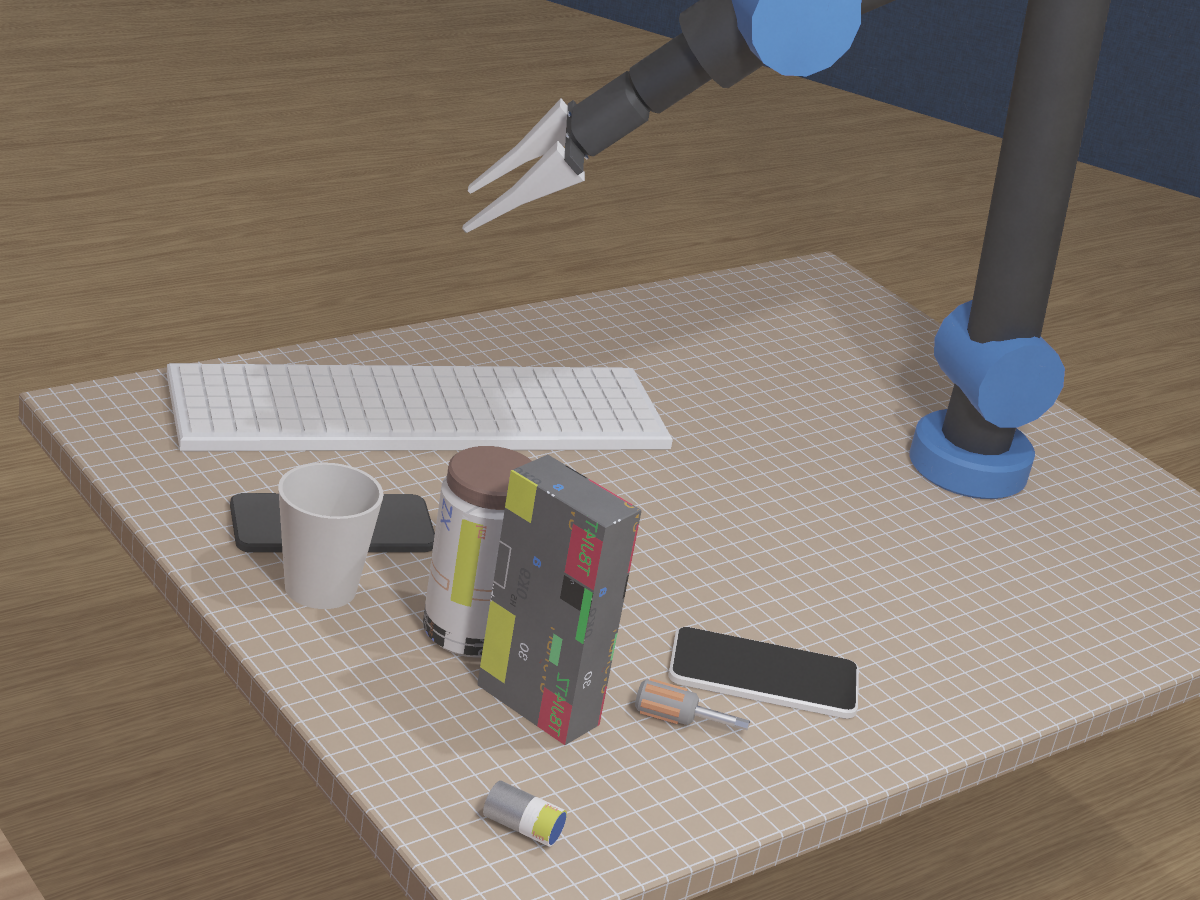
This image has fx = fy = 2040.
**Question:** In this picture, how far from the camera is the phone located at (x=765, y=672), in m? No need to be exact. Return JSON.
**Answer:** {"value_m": 1.5}

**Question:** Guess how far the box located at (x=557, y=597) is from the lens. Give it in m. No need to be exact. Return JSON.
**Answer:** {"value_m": 1.4}

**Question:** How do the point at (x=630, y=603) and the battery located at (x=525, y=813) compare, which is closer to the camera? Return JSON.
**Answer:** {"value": "battery located at (x=525, y=813)"}

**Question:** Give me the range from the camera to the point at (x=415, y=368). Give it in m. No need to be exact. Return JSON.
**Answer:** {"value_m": 1.9}

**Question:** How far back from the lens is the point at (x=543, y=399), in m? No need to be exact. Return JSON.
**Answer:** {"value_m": 1.8}

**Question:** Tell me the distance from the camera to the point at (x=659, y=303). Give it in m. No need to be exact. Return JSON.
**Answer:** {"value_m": 2.1}

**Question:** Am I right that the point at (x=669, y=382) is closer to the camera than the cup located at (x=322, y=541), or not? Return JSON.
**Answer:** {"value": false}

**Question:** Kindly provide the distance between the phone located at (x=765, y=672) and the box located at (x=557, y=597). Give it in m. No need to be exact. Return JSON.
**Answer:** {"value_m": 0.2}

